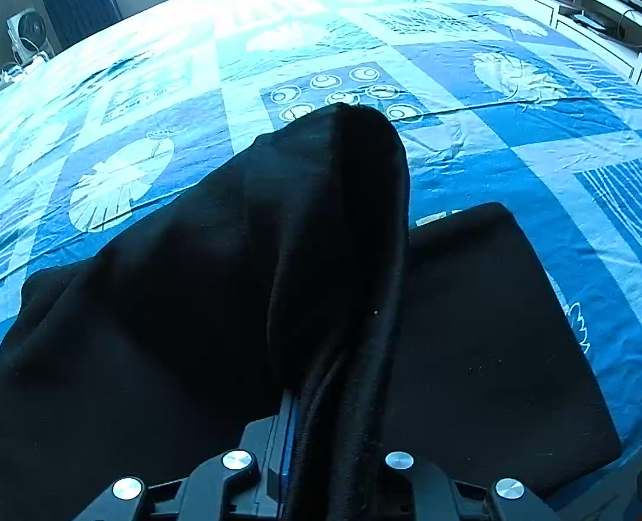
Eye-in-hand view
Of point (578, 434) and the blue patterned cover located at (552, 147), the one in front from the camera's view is point (578, 434).
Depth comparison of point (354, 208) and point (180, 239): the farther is point (180, 239).
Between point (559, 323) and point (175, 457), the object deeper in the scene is point (559, 323).
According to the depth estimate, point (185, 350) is 5.8 inches from the camera.
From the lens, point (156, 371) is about 5.7 inches away.
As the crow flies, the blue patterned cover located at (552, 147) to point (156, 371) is 13.9 inches.
